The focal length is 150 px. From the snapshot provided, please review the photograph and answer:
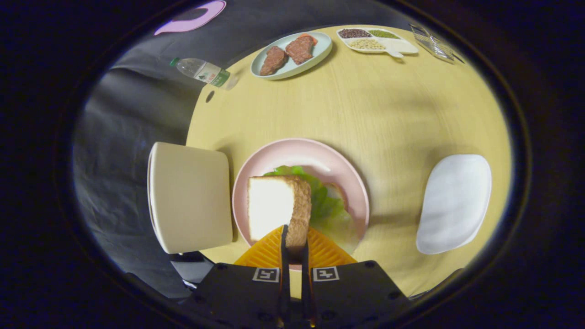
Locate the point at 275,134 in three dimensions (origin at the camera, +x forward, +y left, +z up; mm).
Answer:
(256, 37, 74)

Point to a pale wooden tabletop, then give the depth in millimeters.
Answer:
[389,114], 169 millimeters

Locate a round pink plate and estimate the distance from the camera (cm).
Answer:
(320, 155), 19.1 cm

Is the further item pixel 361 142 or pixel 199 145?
pixel 199 145

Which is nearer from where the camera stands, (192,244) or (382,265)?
(382,265)

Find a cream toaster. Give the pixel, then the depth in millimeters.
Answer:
(189, 196), 205 millimeters

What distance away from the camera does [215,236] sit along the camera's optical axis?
23.5 centimetres

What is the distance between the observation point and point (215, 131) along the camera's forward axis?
365 mm

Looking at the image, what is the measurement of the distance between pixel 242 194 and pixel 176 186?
0.120 m

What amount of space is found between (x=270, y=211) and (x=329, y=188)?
0.077 m

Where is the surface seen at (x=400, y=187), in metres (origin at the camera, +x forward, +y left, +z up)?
(0.158, -0.133, -0.025)

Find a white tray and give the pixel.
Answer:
(454, 200)

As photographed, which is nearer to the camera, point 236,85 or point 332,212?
point 332,212

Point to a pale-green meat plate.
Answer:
(293, 68)

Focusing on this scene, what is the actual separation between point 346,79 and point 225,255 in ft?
1.786

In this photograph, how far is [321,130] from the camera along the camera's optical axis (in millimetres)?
216

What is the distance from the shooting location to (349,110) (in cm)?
19.7

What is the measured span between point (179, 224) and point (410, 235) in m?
0.348

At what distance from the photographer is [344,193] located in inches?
7.02

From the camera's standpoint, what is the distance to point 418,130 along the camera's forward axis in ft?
0.485

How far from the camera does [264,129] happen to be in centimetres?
27.1

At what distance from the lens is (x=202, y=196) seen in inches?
9.03
